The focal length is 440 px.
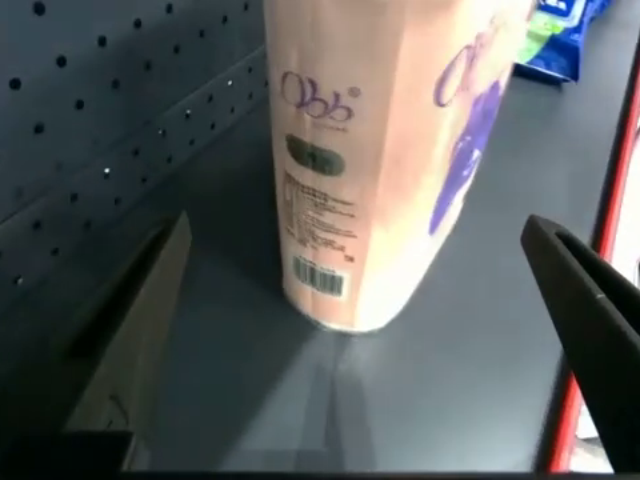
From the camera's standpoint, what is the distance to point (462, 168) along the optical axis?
217mm

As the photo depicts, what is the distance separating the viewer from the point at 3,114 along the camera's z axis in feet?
0.68

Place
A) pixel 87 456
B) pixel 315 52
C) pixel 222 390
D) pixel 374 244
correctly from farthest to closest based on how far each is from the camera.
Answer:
pixel 222 390
pixel 374 244
pixel 315 52
pixel 87 456

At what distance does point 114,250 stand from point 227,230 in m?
0.08

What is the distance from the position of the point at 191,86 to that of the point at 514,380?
11.08 inches

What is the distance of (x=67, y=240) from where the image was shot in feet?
0.89

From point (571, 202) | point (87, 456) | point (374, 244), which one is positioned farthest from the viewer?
point (571, 202)

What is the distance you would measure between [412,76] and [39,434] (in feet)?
0.41

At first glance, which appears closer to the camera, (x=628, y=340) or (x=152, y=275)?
(x=628, y=340)

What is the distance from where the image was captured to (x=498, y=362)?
251 mm

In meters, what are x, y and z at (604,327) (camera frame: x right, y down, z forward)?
(0.058, 0.018, 0.087)

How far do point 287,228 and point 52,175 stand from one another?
0.458 feet

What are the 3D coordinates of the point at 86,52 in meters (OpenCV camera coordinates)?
(-0.123, -0.098, 0.230)

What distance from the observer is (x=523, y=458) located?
21.6cm

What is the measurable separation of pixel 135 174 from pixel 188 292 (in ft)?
0.29

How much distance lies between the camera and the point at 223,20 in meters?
0.31

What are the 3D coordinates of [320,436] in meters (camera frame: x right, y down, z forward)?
(0.000, 0.102, 0.224)

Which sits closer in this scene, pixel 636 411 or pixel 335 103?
pixel 636 411

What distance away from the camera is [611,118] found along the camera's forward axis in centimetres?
41.5

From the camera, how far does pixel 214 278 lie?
28.9 cm

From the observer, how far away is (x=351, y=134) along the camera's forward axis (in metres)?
0.15

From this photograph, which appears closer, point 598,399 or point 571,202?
point 598,399

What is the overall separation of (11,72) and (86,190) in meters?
0.08
